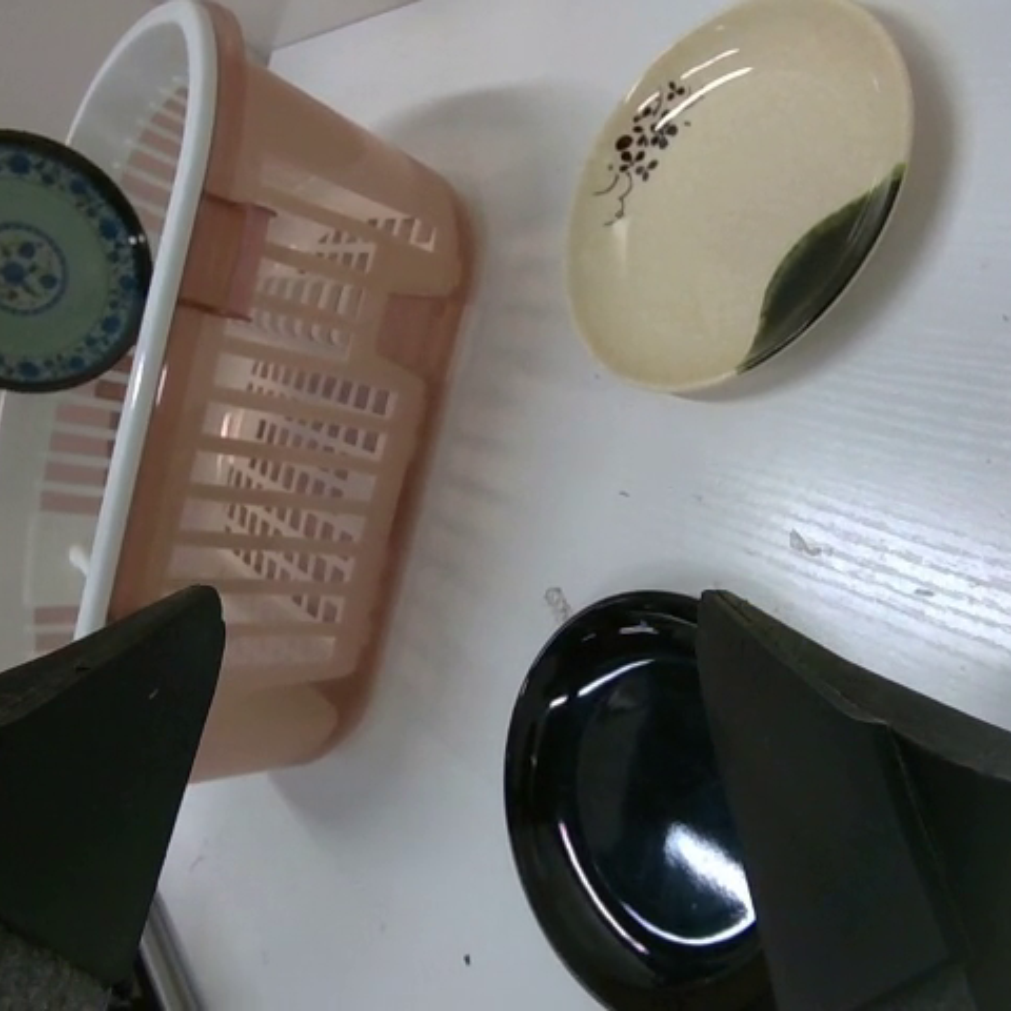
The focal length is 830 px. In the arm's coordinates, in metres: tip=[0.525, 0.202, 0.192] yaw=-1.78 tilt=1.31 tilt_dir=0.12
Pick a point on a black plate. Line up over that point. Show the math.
Black plate: pixel (626, 851)
Going straight down, the gripper lands at: (887, 663)
Error right in the image ≈ -0.102 m
Error up in the image ≈ -0.063 m
Image right, in the arm's axes = (cos(yaw), sin(yaw)) = (cos(-1.78), sin(-1.78)) = (-0.208, -0.978)
Image up, in the arm's axes = (-sin(yaw), cos(yaw)) = (0.978, -0.208)
Move = error right × image right + error up × image up = -0.102 × (-0.208, -0.978) + (-0.063) × (0.978, -0.208) = (-0.040, 0.113) m
Goal = tip + move = (0.525, 0.202) + (-0.040, 0.113) = (0.485, 0.315) m
Distance to move = √((-0.040)² + 0.113²) = 0.120 m
Lined up before moving (within 0.02 m)? 0.120 ≥ 0.02, so no
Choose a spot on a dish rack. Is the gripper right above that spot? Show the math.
Dish rack: pixel (247, 462)
Going straight down, the gripper lands at: (887, 663)
Error right in the image ≈ -0.226 m
Error up in the image ≈ 0.098 m
Image right, in the arm's axes = (cos(yaw), sin(yaw)) = (cos(-1.78), sin(-1.78)) = (-0.208, -0.978)
Image up, in the arm's axes = (-sin(yaw), cos(yaw)) = (0.978, -0.208)
Move = error right × image right + error up × image up = -0.226 × (-0.208, -0.978) + 0.098 × (0.978, -0.208) = (0.143, 0.201) m
Goal = tip + move = (0.525, 0.202) + (0.143, 0.201) = (0.668, 0.403) m
Distance to move = √(0.143² + 0.201²) = 0.247 m
Lined up (within 0.02 m)? 0.247 ≥ 0.02, so no
